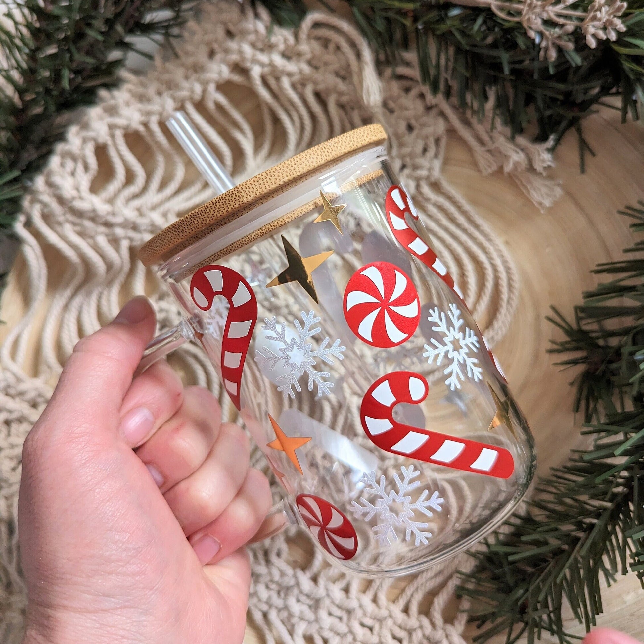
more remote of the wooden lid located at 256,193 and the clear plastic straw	clear plastic straw
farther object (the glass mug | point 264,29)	point 264,29
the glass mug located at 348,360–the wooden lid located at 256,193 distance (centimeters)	5.9
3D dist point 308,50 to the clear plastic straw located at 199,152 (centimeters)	5.8
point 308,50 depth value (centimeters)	31.9
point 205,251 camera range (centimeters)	25.2
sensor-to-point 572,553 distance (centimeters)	30.0
